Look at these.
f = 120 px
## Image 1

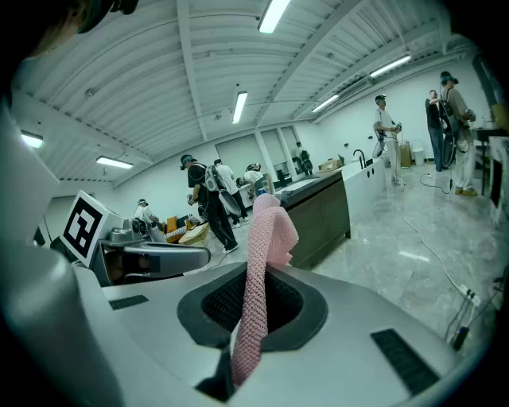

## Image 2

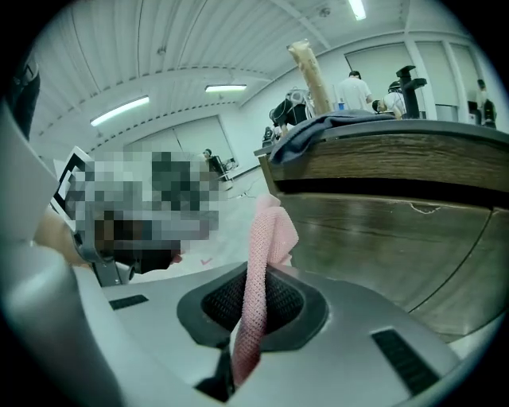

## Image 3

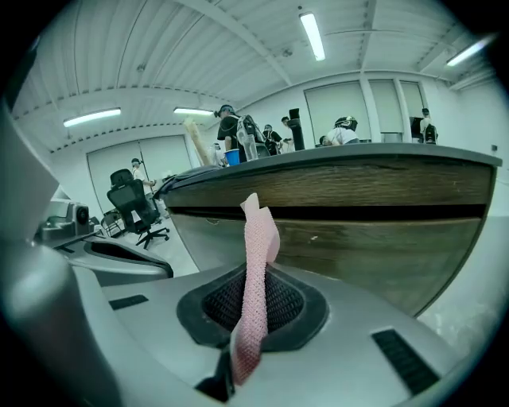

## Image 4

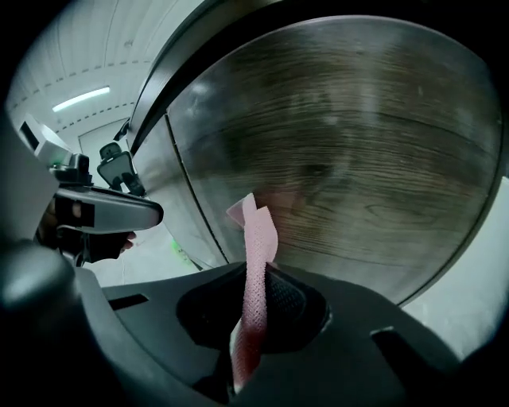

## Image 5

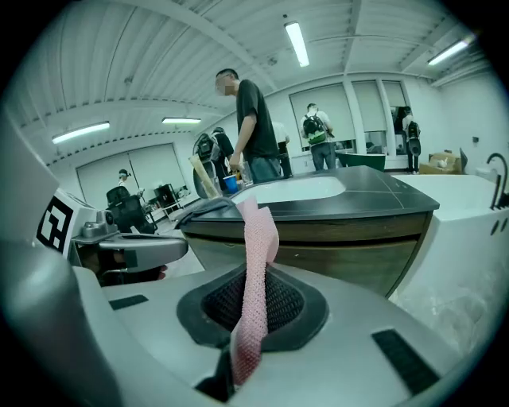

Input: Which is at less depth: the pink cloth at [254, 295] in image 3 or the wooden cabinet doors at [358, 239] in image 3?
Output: pink cloth
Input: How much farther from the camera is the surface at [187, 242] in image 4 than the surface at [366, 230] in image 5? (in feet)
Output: 0.7
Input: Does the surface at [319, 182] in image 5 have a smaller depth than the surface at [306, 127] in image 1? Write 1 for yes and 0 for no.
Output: 1
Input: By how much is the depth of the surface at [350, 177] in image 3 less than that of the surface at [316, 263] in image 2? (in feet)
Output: 0.5
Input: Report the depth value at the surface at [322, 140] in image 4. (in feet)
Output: 0.2
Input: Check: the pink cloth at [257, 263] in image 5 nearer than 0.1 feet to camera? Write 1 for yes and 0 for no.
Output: 0
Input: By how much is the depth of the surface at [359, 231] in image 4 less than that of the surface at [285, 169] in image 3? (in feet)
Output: 0.2
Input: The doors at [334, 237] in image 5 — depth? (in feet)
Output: 0.7
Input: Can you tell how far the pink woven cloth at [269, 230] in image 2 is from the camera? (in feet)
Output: 0.3
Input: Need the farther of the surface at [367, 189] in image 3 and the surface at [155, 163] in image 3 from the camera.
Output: surface at [155, 163] in image 3
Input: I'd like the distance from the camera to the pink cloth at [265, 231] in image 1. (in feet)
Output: 0.3
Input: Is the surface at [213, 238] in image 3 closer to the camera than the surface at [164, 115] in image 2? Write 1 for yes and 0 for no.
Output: 1
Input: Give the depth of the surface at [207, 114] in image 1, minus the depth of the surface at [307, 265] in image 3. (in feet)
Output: 7.2
